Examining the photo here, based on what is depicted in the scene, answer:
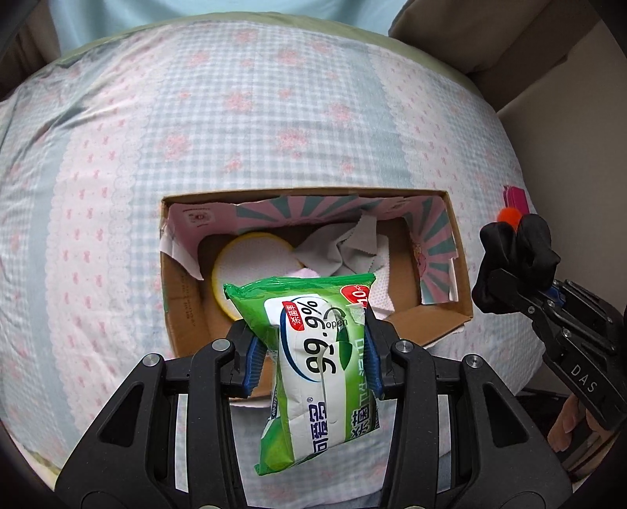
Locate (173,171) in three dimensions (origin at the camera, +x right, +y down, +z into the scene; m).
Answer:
(-0.188, -0.091, 0.274)

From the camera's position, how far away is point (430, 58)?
54.2cm

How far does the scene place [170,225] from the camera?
17.9 cm

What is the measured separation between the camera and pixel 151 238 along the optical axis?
24.9cm

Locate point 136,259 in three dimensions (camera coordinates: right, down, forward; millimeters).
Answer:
(-219, 25, 238)

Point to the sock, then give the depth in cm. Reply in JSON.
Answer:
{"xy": [521, 251], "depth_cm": 10.1}

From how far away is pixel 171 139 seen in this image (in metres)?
0.28

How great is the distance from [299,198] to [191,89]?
29.3 cm

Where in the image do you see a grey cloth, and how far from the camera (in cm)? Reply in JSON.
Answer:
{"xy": [345, 251], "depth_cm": 29.5}

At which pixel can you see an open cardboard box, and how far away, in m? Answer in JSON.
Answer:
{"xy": [184, 298], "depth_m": 0.194}

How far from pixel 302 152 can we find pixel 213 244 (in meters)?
0.18

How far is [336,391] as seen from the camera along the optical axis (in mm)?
78

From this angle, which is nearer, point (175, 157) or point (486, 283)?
point (486, 283)

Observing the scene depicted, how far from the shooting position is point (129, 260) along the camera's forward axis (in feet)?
0.77

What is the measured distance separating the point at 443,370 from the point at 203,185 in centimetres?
30.8

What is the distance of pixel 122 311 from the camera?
218 mm

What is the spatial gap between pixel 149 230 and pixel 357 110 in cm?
38.0

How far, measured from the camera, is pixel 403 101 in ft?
1.38

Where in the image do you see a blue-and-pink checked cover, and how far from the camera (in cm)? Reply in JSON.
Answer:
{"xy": [274, 118], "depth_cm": 33.1}

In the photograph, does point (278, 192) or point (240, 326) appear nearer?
point (240, 326)

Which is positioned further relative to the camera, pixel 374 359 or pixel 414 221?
pixel 414 221
